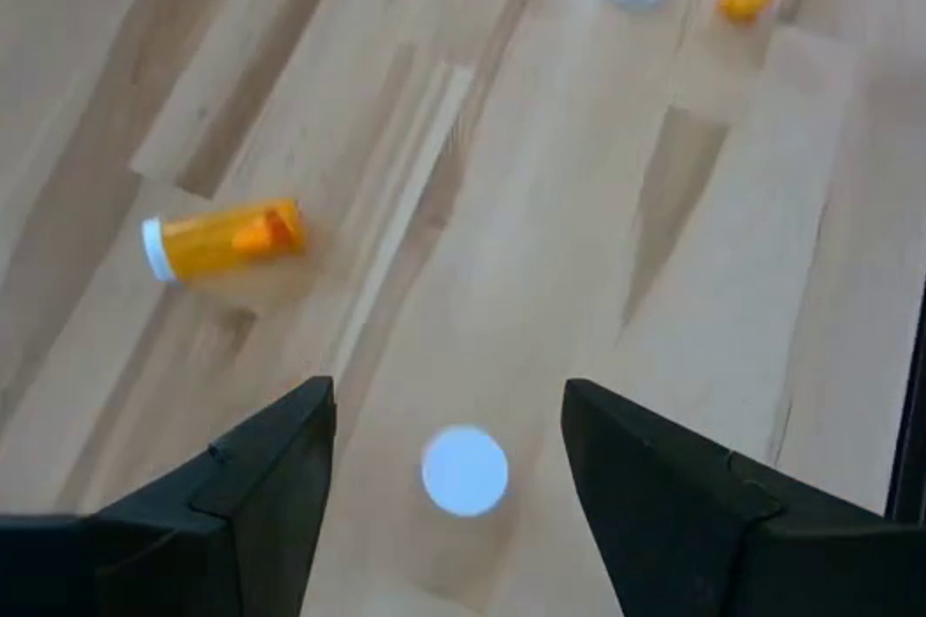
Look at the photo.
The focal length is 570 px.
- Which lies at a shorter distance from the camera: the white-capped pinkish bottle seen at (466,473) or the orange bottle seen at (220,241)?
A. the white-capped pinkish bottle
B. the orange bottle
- A.
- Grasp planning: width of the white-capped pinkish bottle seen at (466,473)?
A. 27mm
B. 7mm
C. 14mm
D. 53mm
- A.
